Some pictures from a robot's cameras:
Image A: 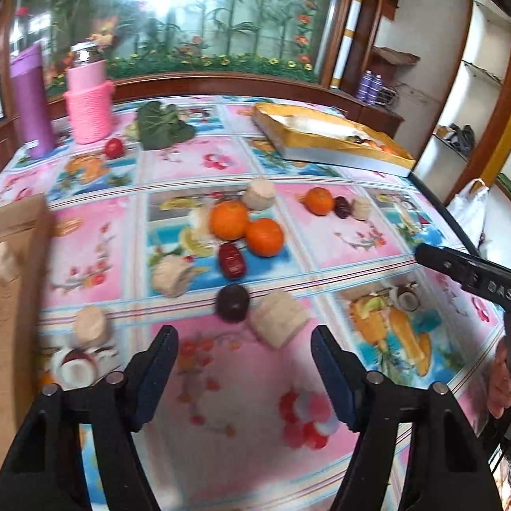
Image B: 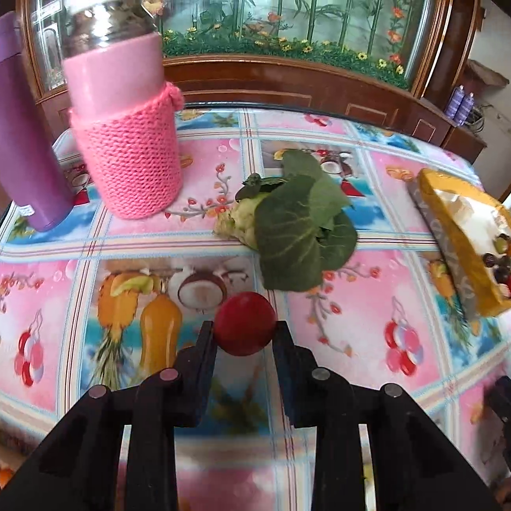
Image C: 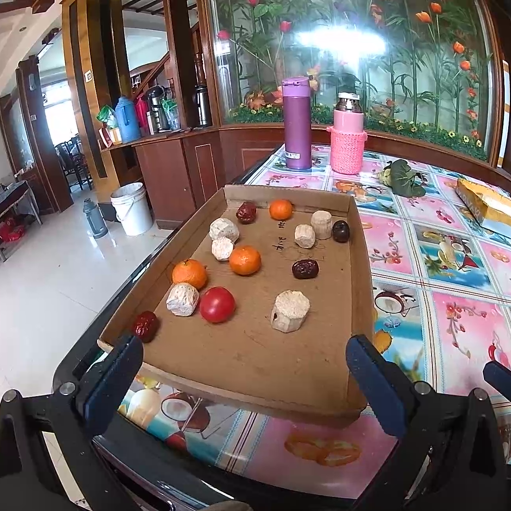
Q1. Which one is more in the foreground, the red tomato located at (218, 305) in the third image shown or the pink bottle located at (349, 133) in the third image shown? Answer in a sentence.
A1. The red tomato sits closer.

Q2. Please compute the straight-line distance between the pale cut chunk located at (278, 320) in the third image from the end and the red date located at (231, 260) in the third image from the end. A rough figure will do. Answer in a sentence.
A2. I'd say 6 centimetres.

